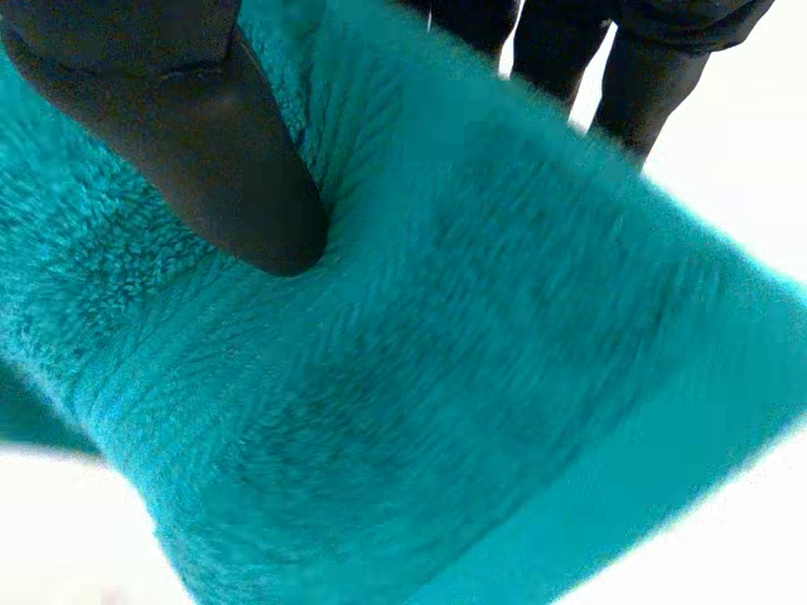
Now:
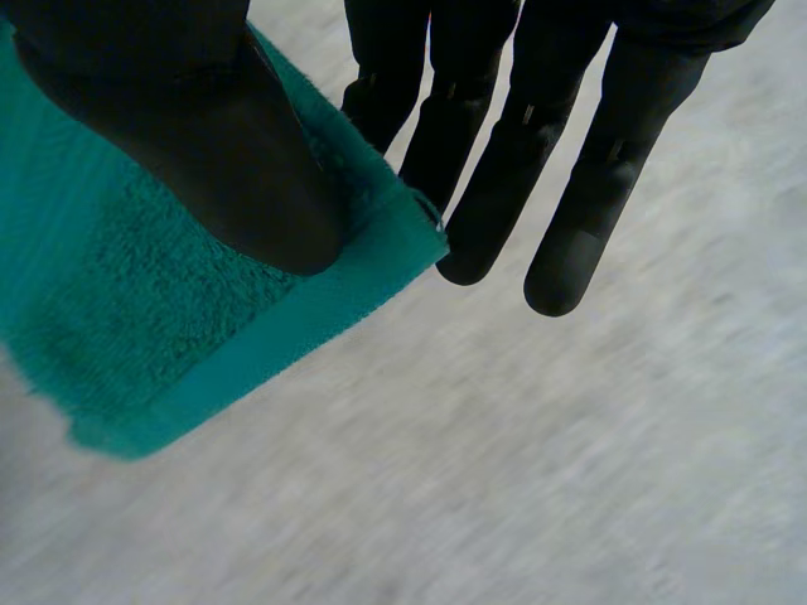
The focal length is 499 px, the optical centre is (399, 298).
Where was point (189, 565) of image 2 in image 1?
out of view
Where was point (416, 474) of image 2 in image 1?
out of view
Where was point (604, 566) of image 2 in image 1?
out of view
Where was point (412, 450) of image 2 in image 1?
out of view
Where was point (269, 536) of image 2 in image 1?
out of view
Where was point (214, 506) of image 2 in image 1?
out of view
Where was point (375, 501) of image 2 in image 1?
out of view
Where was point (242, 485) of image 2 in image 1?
out of view
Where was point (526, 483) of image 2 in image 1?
out of view
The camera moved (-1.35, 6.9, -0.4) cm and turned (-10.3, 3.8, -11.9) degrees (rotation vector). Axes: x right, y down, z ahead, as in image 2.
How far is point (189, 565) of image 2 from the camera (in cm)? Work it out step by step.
Match in image 1: out of view, so can't triangulate
Depth ≈ 39.2 cm
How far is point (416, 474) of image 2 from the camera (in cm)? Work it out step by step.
Match in image 1: out of view, so can't triangulate
Depth ≈ 42.3 cm
